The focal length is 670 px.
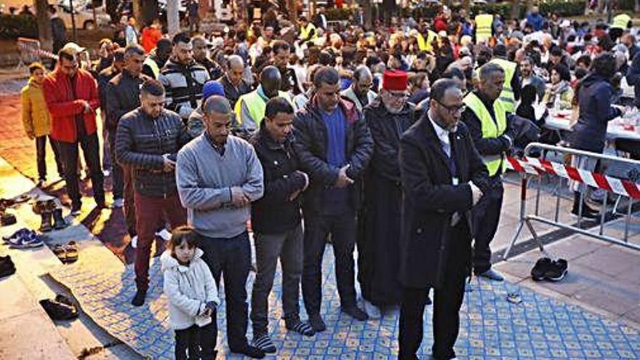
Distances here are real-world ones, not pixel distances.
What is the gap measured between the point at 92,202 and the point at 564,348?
6138 mm

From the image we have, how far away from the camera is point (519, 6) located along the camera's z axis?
118ft

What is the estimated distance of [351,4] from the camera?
114 ft

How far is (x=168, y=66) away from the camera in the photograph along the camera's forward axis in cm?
743

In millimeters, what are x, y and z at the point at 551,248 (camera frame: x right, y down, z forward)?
(2455, 724, 7102)

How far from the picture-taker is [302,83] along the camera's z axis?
10.2 m

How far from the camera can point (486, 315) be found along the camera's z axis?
18.4 feet

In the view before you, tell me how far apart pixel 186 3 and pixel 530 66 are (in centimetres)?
2034

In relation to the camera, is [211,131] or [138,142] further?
[138,142]

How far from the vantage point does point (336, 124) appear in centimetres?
517

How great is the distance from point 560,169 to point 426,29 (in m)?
10.9

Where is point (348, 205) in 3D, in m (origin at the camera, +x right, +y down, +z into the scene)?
(0.23, 0.20, 5.29)

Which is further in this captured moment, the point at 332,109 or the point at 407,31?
the point at 407,31

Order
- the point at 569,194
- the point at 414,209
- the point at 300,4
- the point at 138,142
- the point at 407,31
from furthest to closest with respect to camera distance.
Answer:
1. the point at 300,4
2. the point at 407,31
3. the point at 569,194
4. the point at 138,142
5. the point at 414,209

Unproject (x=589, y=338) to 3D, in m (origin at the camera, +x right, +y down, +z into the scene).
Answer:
(2.08, 1.23, 5.18)

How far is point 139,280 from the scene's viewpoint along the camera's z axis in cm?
588

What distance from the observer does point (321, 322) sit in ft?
17.7

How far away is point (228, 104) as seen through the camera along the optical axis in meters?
4.52

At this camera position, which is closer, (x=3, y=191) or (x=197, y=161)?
(x=197, y=161)

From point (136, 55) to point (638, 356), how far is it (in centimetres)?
540

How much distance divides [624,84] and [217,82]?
8135 mm

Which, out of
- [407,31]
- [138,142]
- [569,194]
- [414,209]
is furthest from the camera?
[407,31]

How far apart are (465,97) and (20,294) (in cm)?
440
